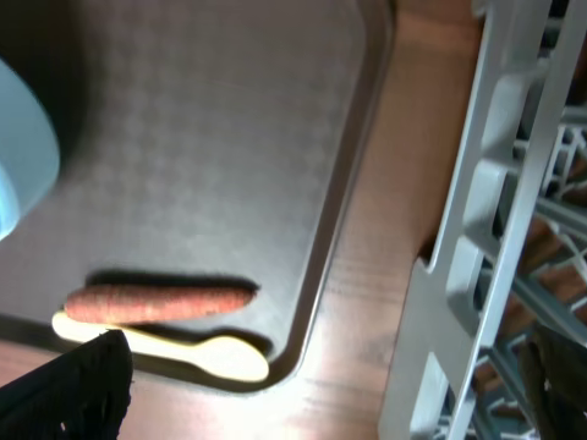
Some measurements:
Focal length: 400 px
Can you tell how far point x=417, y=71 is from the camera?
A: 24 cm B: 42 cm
A: 24 cm

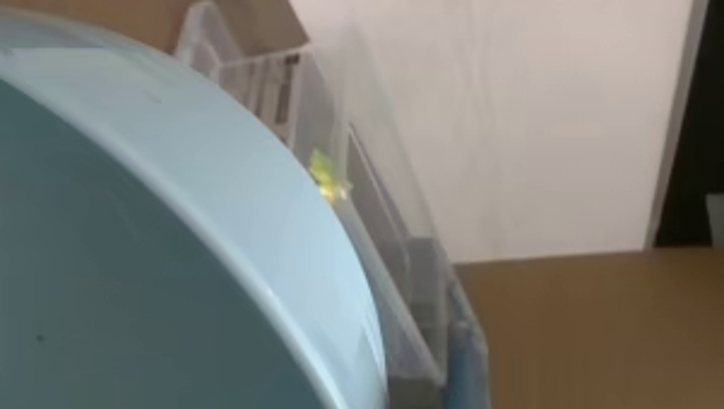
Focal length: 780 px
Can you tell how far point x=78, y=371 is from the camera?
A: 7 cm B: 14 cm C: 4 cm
B: 14 cm

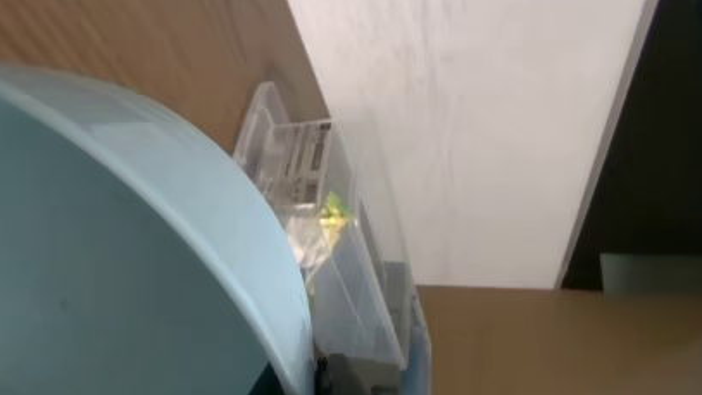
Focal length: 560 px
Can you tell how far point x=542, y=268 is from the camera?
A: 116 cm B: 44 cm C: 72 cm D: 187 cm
A: 116 cm

